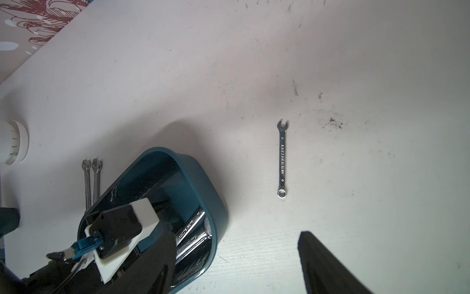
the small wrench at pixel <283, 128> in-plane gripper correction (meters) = right 0.06 and up 0.01
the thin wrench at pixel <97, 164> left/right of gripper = left
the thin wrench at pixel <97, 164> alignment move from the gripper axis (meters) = left 0.31 and down 0.11
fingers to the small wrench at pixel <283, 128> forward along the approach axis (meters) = 0.15
